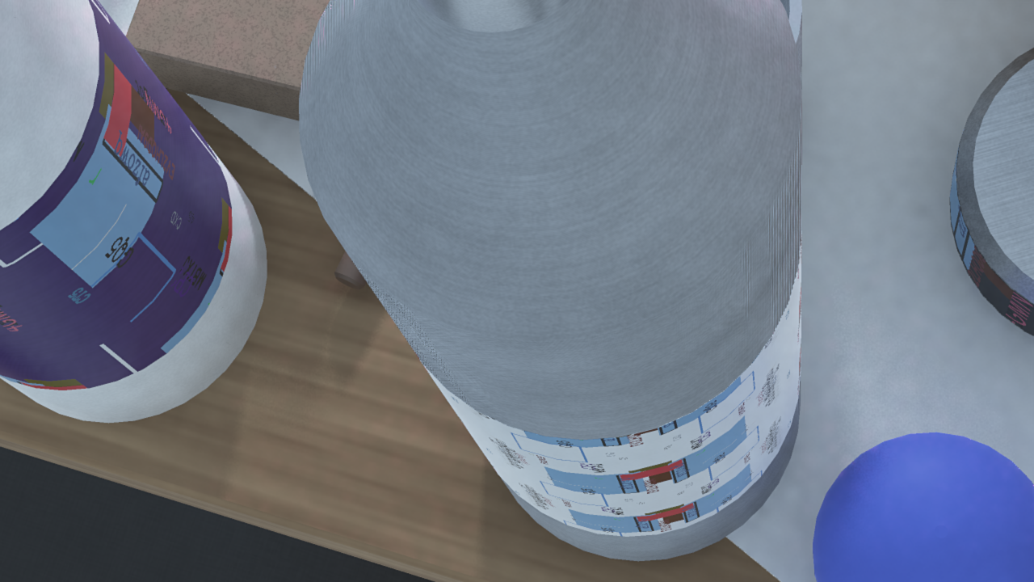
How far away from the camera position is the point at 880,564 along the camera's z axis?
50.8 centimetres

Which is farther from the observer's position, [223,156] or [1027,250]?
[223,156]

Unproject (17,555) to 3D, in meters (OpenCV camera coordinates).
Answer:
(-0.327, 0.173, 1.370)

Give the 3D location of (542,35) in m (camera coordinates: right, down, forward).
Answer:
(0.004, -0.037, 0.304)

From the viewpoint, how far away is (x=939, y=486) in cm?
51.0

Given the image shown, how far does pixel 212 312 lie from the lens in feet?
1.883

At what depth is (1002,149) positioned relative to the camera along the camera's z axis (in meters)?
0.556

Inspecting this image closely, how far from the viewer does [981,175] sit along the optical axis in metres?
0.555

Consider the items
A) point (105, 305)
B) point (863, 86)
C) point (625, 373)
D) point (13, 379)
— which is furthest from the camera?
point (863, 86)

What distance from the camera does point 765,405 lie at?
47.2 centimetres

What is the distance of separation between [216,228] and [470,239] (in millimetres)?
234

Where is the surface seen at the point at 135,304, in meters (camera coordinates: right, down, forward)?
(-0.097, 0.003, 0.531)

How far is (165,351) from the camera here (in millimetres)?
565

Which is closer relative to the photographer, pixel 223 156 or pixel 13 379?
pixel 13 379

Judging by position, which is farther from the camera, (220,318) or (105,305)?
(220,318)

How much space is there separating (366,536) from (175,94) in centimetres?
14.9

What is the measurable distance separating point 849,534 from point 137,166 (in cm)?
19.4

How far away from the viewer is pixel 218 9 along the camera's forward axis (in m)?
0.604

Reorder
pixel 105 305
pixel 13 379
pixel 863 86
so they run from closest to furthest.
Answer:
pixel 105 305 < pixel 13 379 < pixel 863 86

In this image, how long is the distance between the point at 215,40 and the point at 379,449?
0.126m

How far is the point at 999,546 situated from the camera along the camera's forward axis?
505mm

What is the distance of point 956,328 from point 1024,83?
0.070 meters

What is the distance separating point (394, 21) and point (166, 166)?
20.7cm
